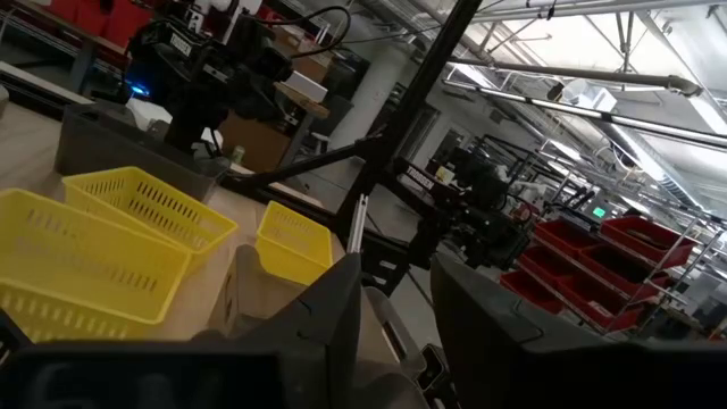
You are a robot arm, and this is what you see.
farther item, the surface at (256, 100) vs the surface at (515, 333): surface at (256, 100)
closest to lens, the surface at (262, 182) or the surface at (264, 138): surface at (262, 182)
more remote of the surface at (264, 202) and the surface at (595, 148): surface at (595, 148)
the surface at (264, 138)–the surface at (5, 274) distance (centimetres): 221.2
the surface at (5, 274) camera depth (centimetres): 30.0
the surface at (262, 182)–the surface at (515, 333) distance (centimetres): 70.9
